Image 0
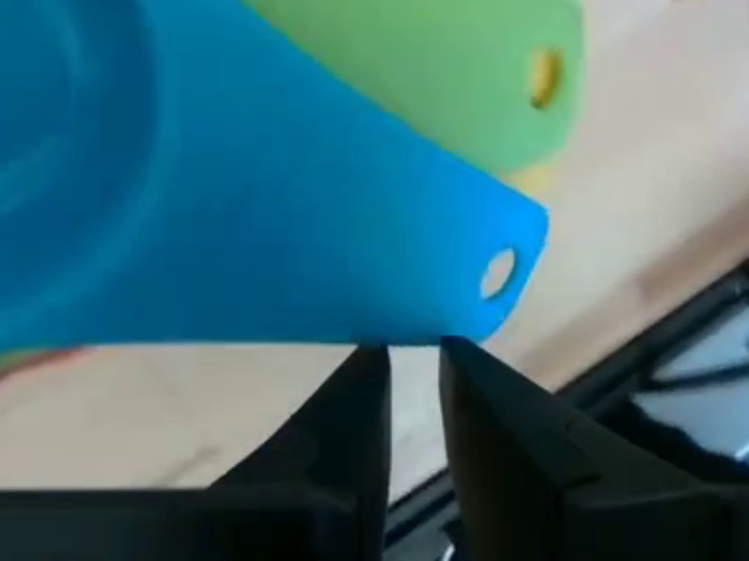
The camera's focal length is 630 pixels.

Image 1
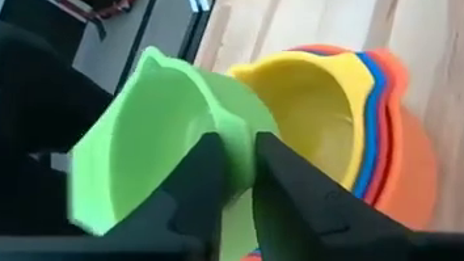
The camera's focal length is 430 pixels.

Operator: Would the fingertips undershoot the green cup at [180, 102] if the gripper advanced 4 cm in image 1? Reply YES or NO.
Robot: NO
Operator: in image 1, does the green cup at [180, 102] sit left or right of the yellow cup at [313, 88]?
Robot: left
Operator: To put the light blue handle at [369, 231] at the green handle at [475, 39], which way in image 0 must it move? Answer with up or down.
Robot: up
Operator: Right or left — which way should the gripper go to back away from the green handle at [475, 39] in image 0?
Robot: left
